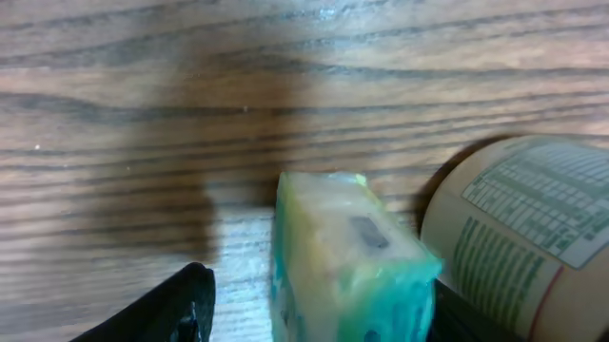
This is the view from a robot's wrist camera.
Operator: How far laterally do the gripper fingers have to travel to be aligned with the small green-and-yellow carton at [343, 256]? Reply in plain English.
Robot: The horizontal offset in the image from the tool tip to the small green-and-yellow carton at [343, 256] is 0.9 centimeters to the right.
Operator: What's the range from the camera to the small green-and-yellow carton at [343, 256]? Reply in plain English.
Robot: The z-distance from the camera to the small green-and-yellow carton at [343, 256] is 6.1 centimeters.
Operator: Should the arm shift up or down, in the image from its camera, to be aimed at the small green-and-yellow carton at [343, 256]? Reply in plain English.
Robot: To face the small green-and-yellow carton at [343, 256] head-on, the arm should shift in its camera frame up.
